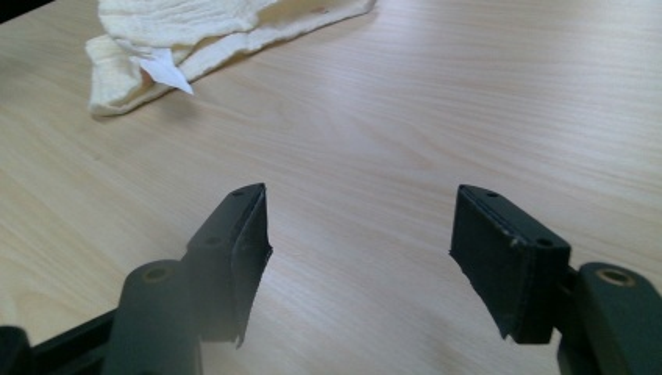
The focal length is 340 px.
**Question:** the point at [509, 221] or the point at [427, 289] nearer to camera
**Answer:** The point at [509, 221].

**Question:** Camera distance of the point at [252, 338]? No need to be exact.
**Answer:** 139mm.

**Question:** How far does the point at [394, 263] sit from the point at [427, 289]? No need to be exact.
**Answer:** 18mm.

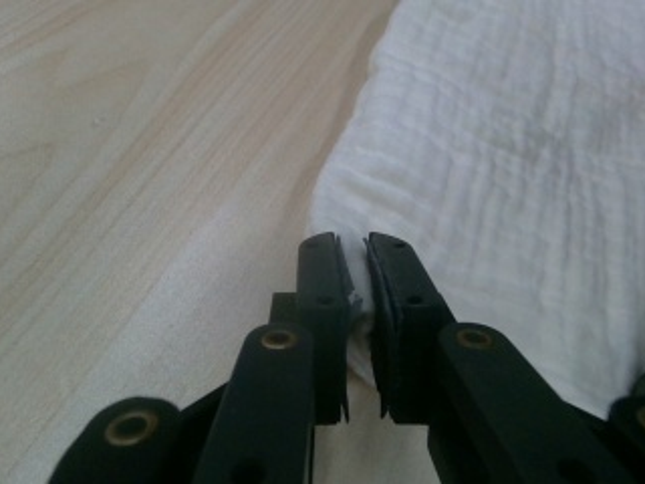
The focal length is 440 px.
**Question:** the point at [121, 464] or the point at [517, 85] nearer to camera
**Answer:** The point at [121, 464].

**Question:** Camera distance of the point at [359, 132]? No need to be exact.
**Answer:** 138mm.

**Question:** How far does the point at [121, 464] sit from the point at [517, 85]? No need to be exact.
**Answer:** 182mm.

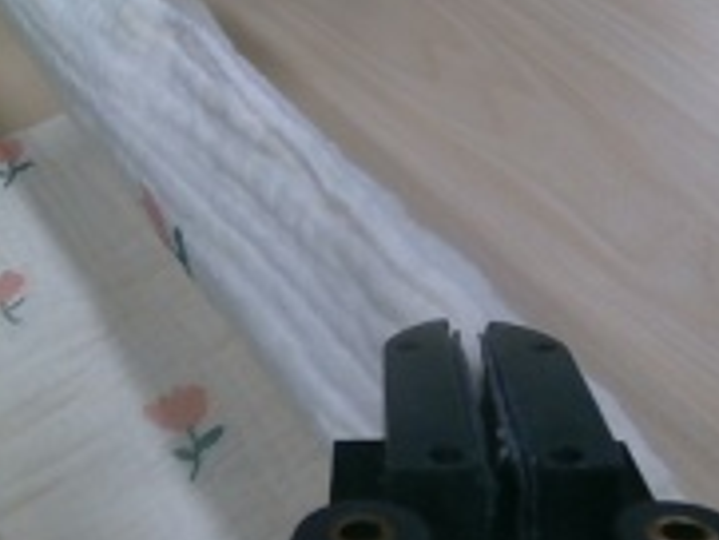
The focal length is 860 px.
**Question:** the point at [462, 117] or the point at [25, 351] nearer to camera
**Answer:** The point at [25, 351].

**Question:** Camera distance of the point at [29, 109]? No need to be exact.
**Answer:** 346mm.

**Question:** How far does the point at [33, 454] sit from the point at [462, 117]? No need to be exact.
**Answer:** 177mm.

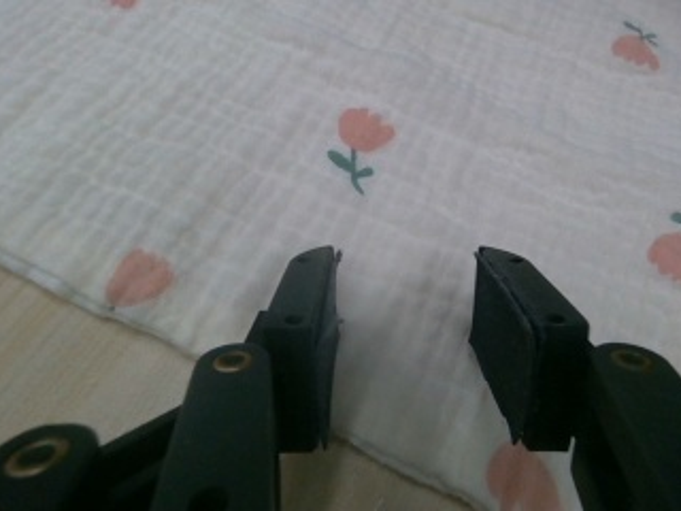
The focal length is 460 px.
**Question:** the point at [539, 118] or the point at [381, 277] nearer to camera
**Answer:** The point at [381, 277].

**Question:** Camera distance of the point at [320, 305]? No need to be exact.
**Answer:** 78mm.

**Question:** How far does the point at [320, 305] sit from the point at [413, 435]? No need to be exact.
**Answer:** 44mm.

